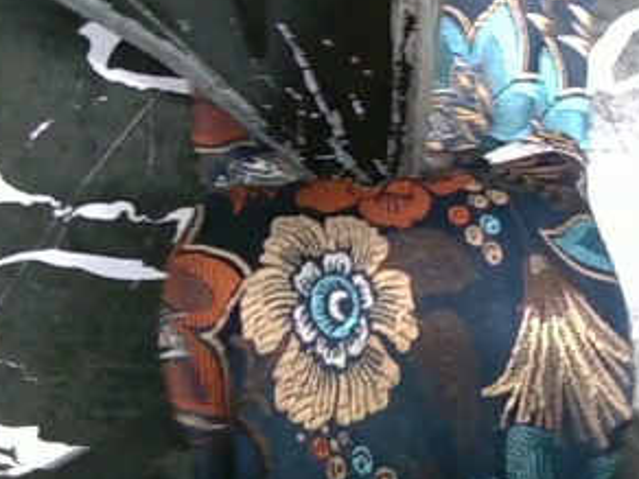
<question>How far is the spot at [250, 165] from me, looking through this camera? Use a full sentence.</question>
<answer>The spot at [250, 165] is at a depth of 13.9 centimeters.</answer>
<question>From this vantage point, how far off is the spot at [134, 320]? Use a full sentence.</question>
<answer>Along the camera's viewing axis, the spot at [134, 320] is 15.7 centimeters out.</answer>
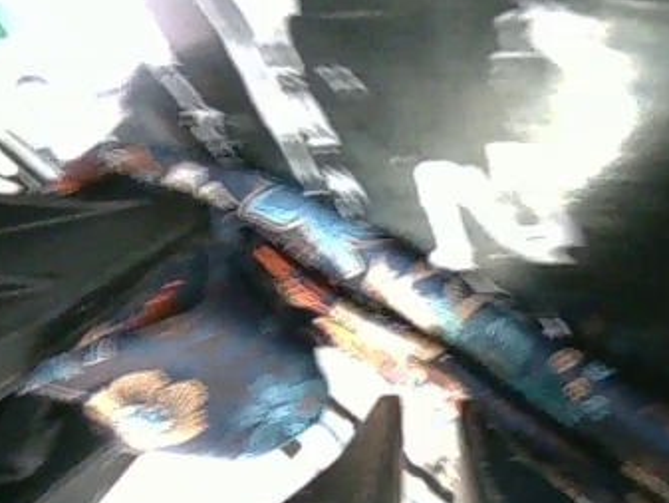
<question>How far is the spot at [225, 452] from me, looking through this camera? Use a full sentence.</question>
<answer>The spot at [225, 452] is at a depth of 18.0 centimeters.</answer>
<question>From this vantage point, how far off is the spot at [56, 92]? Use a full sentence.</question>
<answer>Along the camera's viewing axis, the spot at [56, 92] is 25.6 centimeters out.</answer>
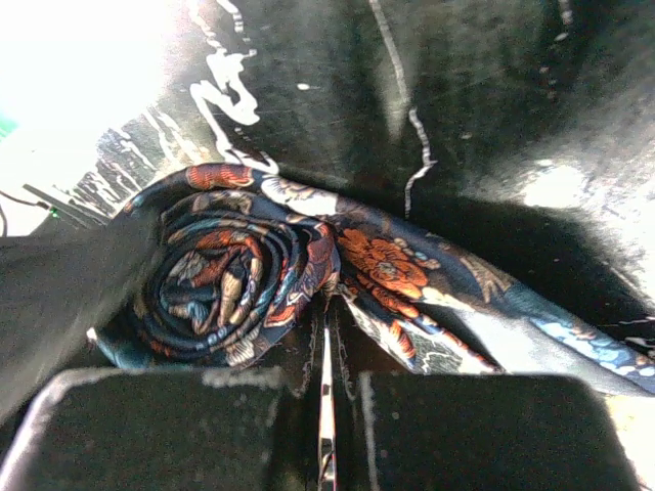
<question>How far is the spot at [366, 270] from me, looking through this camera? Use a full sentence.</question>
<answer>The spot at [366, 270] is at a depth of 12.5 centimeters.</answer>
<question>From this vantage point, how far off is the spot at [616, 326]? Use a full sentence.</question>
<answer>Along the camera's viewing axis, the spot at [616, 326] is 9.4 centimeters out.</answer>
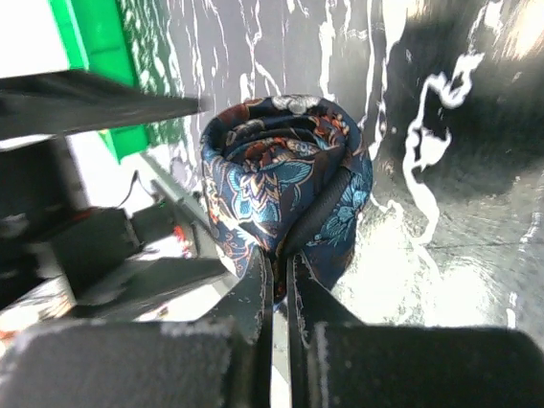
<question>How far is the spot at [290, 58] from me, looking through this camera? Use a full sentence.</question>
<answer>The spot at [290, 58] is at a depth of 24.3 centimeters.</answer>
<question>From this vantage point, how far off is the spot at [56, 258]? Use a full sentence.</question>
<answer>Along the camera's viewing axis, the spot at [56, 258] is 20.1 centimeters out.</answer>
